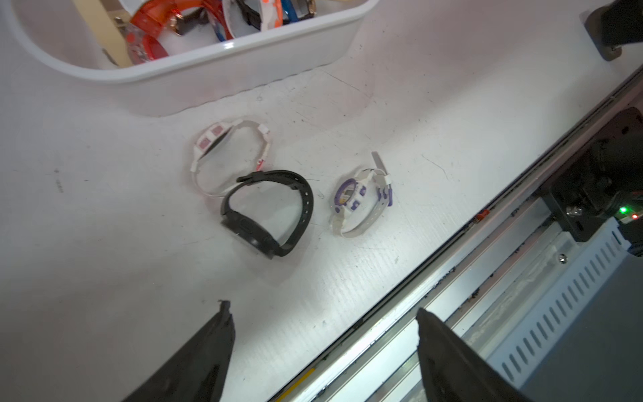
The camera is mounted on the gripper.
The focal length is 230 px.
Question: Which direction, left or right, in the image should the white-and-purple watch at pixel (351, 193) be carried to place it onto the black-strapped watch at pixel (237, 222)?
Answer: left

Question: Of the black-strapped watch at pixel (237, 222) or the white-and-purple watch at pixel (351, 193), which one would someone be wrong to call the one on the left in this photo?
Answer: the white-and-purple watch

